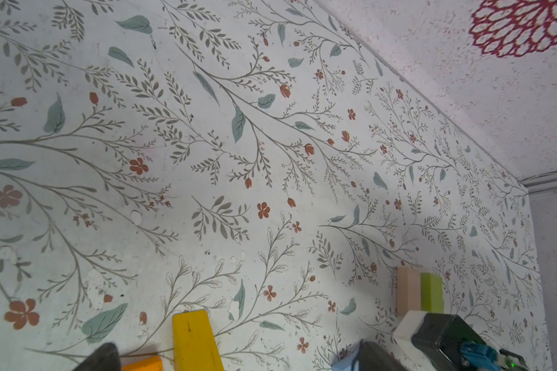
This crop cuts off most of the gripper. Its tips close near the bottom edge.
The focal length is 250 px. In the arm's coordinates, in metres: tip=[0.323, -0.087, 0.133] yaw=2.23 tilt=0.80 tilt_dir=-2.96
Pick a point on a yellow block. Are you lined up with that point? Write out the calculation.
Yellow block: at (197, 350)
Going straight down, the gripper lands at: (171, 313)
Gap right in the picture: about 0.016 m
Gap up in the picture: about -0.023 m
Picture right, in the arm's axes = (cos(yaw), sin(yaw)) = (cos(2.23), sin(2.23)) = (-0.612, 0.790)
Picture up, in the arm's axes = (-sin(yaw), cos(yaw)) = (-0.790, -0.612)
Move = gap right * picture right + gap up * picture up = 0.016 * (-0.612, 0.790) + (-0.023) * (-0.790, -0.612) = (0.008, 0.027) m
Goal = tip + move = (0.323, -0.087) + (0.008, 0.027) = (0.331, -0.060) m
Length of the move = sqrt(0.008^2 + 0.027^2) = 0.028 m
Lined up (within 0.02 m)? 0.028 >= 0.02, so no
